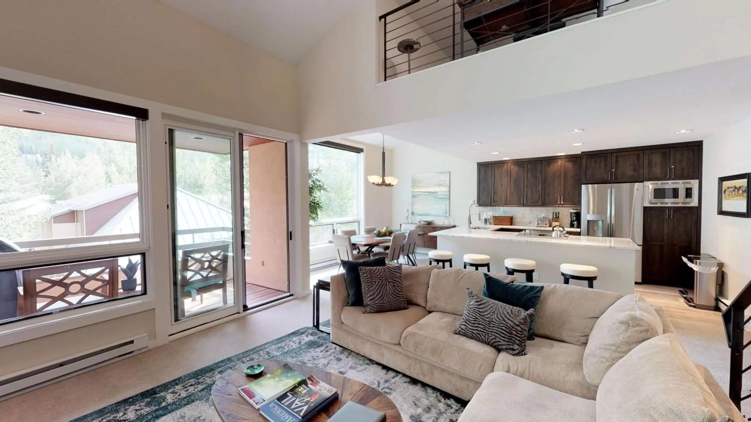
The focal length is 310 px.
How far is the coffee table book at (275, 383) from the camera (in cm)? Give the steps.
Opposite edges: (245, 400), (294, 369)
Actual size ~ 32.6 cm
Size in the image = sqrt((294 - 245)**2 + (400 - 369)**2) = 58 px
Depth = focal length * actual size / size in the image = 310 * 32.6 / 58 = 174.2 cm
